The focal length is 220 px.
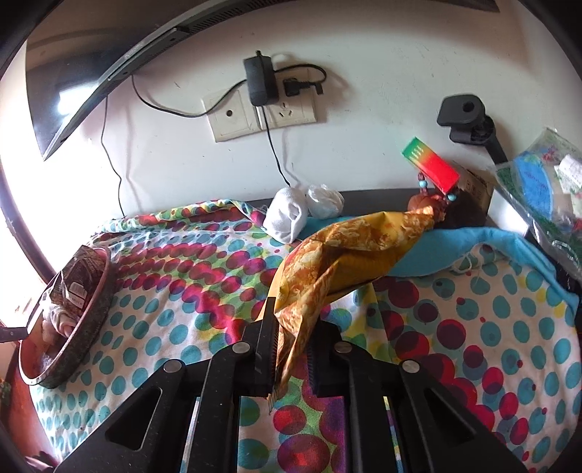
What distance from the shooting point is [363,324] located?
15.1 centimetres

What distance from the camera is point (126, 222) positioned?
39.0 cm

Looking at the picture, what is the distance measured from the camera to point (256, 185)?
15.12 inches

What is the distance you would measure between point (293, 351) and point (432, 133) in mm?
362

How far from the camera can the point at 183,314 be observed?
21.9cm

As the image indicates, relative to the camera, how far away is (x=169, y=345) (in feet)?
0.617

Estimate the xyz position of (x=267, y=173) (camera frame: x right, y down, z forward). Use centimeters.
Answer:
(-3.8, -12.6, 36.5)

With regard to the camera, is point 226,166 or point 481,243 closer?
point 481,243

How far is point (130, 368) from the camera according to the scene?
0.168 metres

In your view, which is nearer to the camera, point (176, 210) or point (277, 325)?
point (277, 325)

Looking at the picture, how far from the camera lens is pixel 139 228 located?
1.280 feet

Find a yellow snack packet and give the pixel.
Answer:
(338, 251)

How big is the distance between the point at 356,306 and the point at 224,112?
328 millimetres

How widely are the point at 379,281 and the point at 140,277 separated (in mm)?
326

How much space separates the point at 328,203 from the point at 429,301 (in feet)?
0.496

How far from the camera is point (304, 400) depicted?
13.2 centimetres

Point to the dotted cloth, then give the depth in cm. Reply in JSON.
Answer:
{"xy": [175, 291], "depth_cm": 25.0}

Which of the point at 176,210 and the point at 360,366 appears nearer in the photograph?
the point at 360,366

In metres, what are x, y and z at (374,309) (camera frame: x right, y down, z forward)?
(0.062, 0.046, 0.154)
